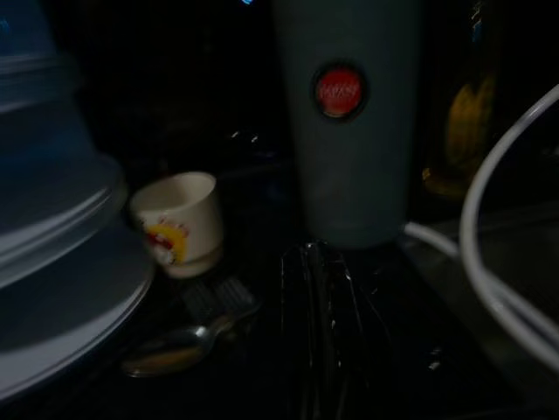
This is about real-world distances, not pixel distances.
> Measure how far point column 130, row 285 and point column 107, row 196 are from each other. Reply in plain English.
Just about 0.089 metres.
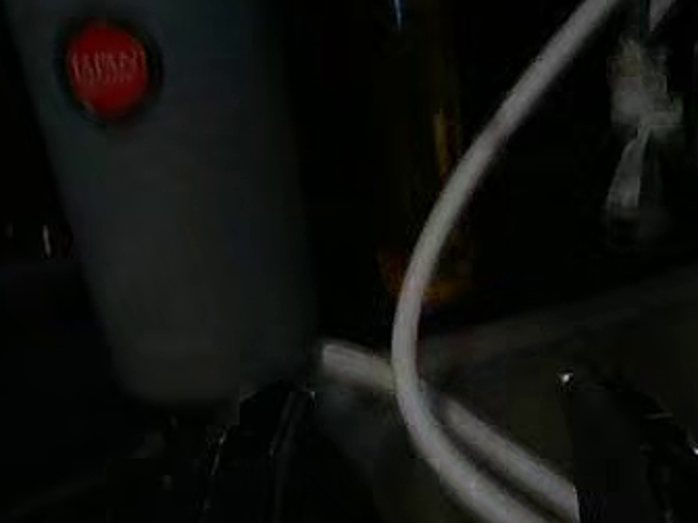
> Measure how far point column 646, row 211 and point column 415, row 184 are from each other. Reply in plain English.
Just about 0.160 metres.
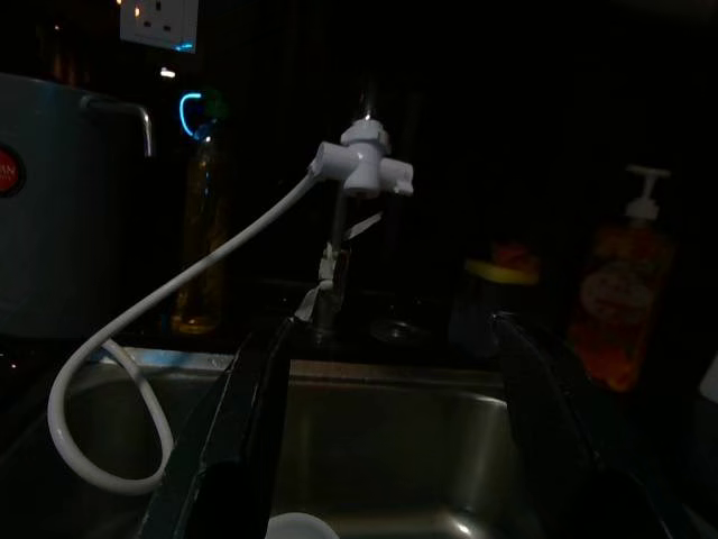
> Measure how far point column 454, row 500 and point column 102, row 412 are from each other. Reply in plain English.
Just about 0.396 metres.
